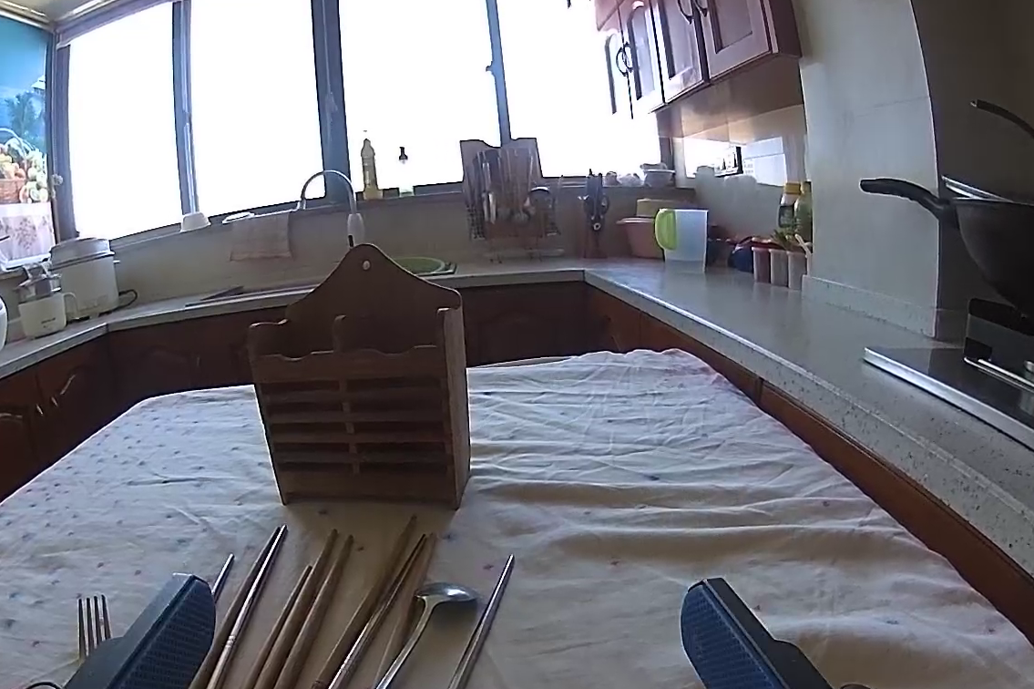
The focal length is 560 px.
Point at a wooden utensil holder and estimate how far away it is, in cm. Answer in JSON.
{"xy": [359, 377], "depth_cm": 37.4}
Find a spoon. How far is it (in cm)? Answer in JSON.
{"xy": [435, 595], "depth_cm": 29.2}
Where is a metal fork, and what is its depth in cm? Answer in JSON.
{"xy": [91, 608], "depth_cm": 28.8}
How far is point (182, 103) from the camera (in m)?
1.915
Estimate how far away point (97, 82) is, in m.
1.859
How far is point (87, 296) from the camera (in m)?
1.686
